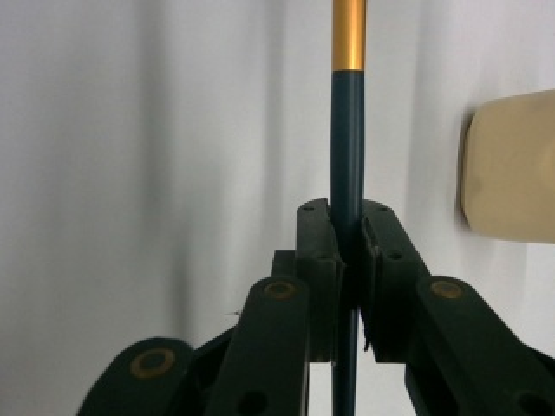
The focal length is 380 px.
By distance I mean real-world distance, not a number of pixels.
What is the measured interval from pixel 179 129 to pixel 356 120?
5.8 centimetres

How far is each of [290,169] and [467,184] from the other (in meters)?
0.13

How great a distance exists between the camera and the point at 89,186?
0.10 meters

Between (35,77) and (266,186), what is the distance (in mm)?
73

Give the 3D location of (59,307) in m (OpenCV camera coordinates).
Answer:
(-0.056, 0.026, 0.103)

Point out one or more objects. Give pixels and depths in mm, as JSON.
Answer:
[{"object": "paintbrush", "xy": [347, 130], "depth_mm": 86}]

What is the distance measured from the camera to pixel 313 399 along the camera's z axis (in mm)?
159

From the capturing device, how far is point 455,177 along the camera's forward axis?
0.721 ft

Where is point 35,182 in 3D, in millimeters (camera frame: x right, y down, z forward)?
(-59, -6, 98)

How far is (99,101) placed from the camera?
0.10 metres

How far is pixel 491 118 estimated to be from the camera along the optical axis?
0.20m

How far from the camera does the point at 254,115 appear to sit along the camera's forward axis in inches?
5.27

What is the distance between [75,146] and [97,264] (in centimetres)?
3.2

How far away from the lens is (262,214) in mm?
139

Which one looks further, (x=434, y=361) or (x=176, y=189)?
(x=176, y=189)

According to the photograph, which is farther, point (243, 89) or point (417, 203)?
point (417, 203)

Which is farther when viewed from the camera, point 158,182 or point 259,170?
point 259,170

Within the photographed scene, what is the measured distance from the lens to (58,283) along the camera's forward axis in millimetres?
102
